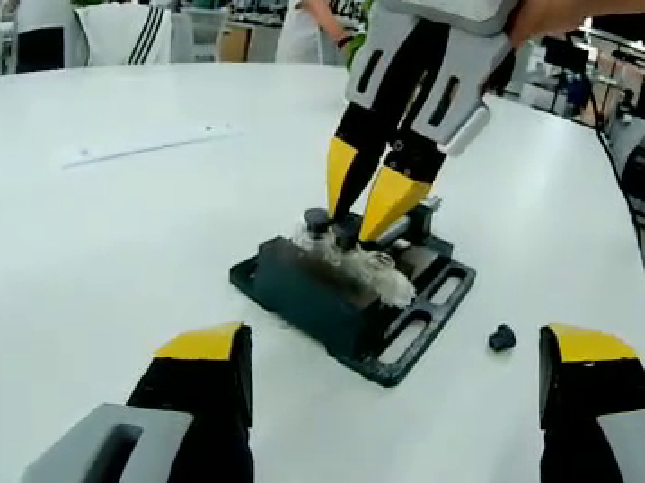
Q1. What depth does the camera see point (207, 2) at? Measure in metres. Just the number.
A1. 2.536

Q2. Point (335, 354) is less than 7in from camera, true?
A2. no

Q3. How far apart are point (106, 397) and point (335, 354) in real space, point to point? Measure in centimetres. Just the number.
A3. 13.6

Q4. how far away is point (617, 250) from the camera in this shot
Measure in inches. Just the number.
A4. 15.6

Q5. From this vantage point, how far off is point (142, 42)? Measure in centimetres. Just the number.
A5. 86.6

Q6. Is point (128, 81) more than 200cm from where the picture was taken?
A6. no

